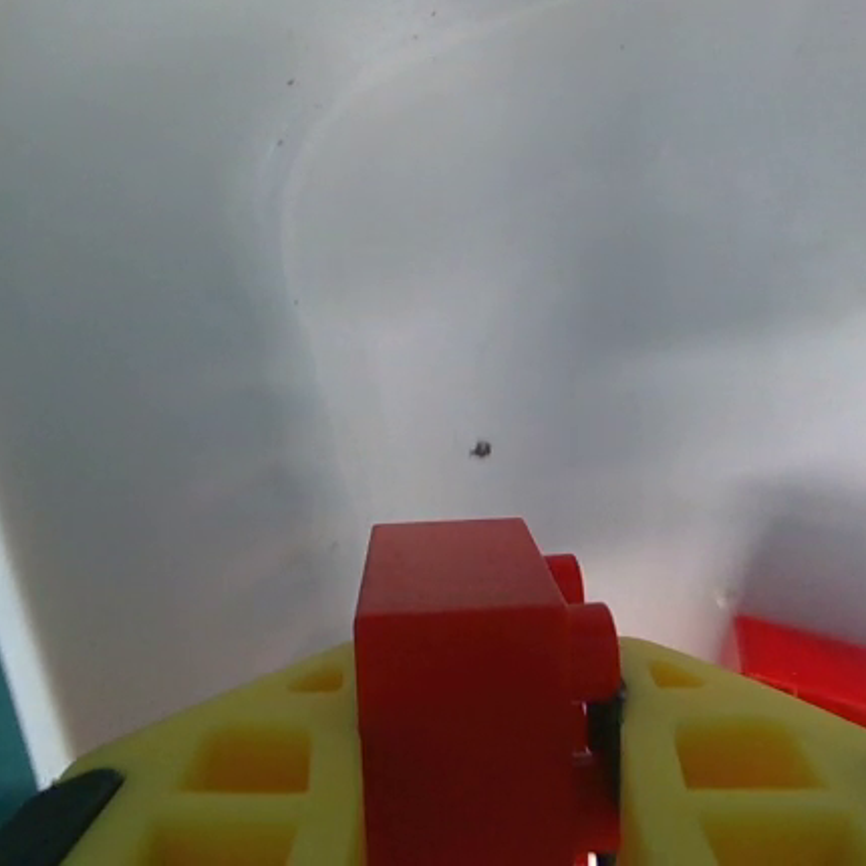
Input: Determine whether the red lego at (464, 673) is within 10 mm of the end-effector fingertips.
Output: no
